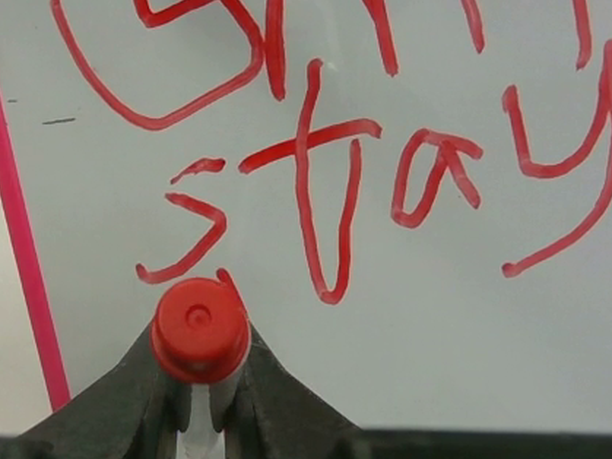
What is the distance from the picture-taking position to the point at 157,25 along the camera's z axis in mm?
152

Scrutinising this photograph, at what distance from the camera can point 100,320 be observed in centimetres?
16.3

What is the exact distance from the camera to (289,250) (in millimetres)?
165

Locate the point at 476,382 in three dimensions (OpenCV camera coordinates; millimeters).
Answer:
(45, 41, 176)

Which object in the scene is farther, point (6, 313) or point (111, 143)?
point (6, 313)

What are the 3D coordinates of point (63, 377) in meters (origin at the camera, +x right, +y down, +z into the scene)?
(-0.066, 0.040, 0.164)

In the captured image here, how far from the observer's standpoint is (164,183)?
15.9cm

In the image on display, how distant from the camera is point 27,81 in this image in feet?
0.495

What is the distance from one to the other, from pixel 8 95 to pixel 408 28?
0.099 meters

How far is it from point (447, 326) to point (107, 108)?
0.104 m

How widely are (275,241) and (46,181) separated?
0.200 ft

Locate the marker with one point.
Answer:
(199,325)

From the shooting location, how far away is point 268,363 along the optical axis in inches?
4.36

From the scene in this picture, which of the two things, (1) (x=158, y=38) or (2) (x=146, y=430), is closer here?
(2) (x=146, y=430)

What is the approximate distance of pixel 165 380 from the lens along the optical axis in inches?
3.97

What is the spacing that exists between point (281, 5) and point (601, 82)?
7.9 centimetres

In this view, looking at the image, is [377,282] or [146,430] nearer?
[146,430]

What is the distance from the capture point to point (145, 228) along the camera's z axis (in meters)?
0.160
